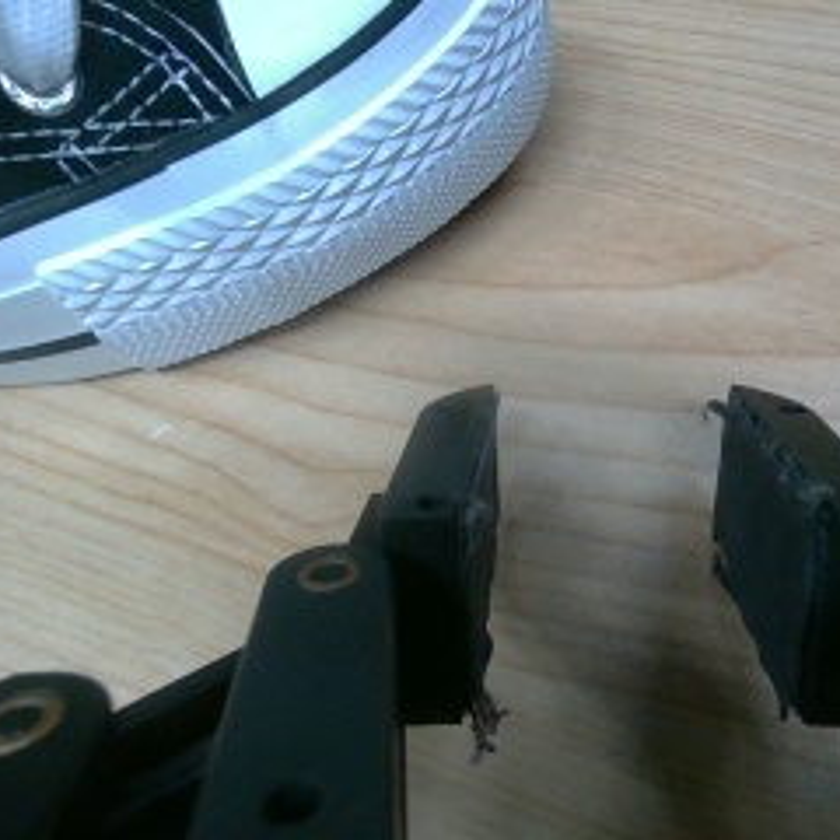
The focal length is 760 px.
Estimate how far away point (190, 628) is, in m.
0.108
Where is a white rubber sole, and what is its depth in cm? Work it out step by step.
Location: (320, 190)
Edge pixels: (158, 173), (237, 337)
Apparent size = sqrt((237 - 158)^2 + (337 - 173)^2) = 182 px
Real size: about 2.8 cm
Depth = focal length * real size / apparent size = 760 * 2.8 / 182 = 11.7 cm
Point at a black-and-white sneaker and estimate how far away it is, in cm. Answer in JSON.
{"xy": [106, 176], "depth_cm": 10.1}
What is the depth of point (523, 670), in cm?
10.4
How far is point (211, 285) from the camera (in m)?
0.112
